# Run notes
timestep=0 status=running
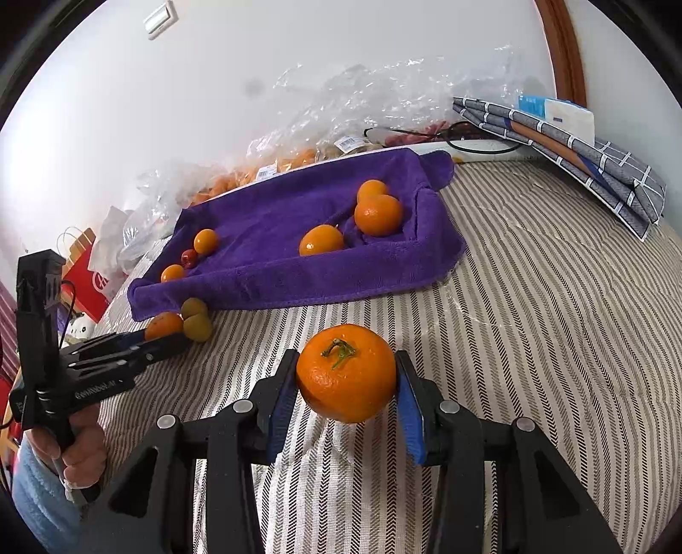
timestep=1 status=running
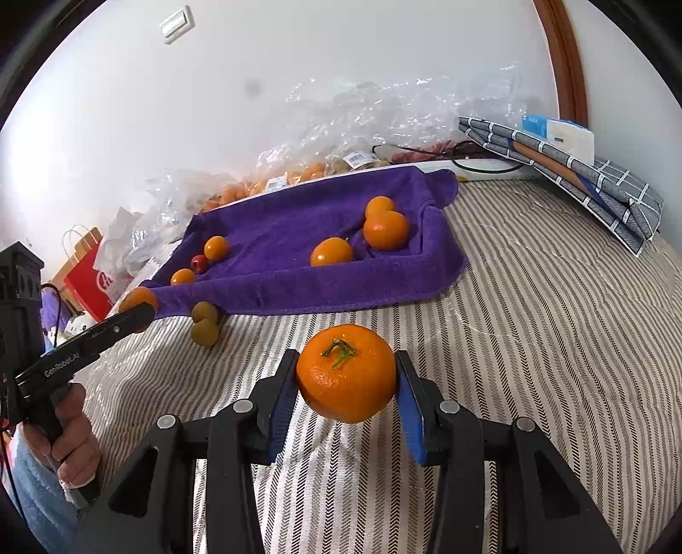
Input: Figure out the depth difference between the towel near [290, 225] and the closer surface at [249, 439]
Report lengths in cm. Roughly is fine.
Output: ~27cm.
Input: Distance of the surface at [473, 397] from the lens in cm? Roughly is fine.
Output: ~12cm.
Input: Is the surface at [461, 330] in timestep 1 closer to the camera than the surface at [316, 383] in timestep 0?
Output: No.
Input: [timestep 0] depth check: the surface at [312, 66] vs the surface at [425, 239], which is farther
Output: The surface at [312, 66].
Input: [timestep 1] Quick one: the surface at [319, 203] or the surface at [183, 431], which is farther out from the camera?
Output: The surface at [319, 203].
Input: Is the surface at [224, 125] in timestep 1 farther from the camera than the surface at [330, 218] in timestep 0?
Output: Yes.
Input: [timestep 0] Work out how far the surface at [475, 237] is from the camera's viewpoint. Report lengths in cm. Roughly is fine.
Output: ~19cm.
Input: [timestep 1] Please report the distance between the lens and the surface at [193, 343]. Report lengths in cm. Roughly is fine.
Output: ~22cm.
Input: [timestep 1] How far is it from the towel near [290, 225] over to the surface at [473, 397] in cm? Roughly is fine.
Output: ~29cm.
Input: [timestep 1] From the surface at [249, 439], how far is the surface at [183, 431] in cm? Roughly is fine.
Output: ~2cm.
